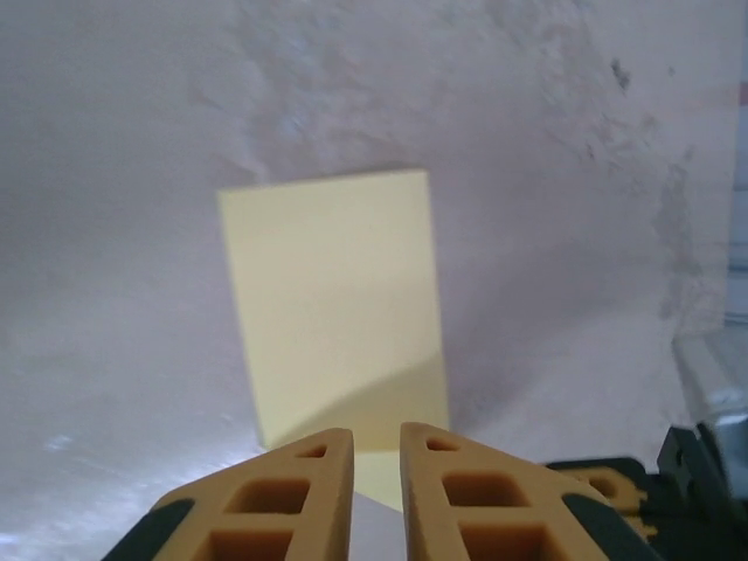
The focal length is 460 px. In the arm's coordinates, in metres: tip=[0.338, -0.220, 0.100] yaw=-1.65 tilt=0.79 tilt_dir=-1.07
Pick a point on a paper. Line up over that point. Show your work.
Paper: at (331, 256)
Where the gripper would land: (215, 365)
Gap right in the image ≈ 0.047 m
Gap up in the image ≈ 0.038 m
Image right, in the arm's axes = (cos(yaw), sin(yaw)) = (cos(-1.65), sin(-1.65)) = (-0.079, -0.997)
Image up, in the arm's axes = (-sin(yaw), cos(yaw)) = (0.997, -0.079)
Move = gap right * image right + gap up * image up = 0.047 * (-0.079, -0.997) + 0.038 * (0.997, -0.079) = (0.034, -0.050) m
Target = tip + move = (0.338, -0.220) + (0.034, -0.050) = (0.372, -0.270) m
Distance to move = sqrt(0.034^2 + (-0.050)^2) = 0.060 m
Already lined up (within 0.02 m)? 0.060 >= 0.02, so no
